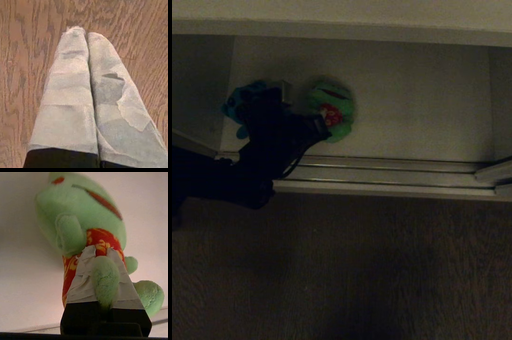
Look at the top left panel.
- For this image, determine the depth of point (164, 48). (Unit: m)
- 0.569 m
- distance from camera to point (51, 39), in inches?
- 21.3 in
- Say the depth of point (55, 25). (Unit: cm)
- 53.9 cm
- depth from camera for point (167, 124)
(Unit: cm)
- 58.9 cm
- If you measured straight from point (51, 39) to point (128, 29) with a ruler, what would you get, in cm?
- 13.1 cm
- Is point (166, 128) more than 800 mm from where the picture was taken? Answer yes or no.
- no
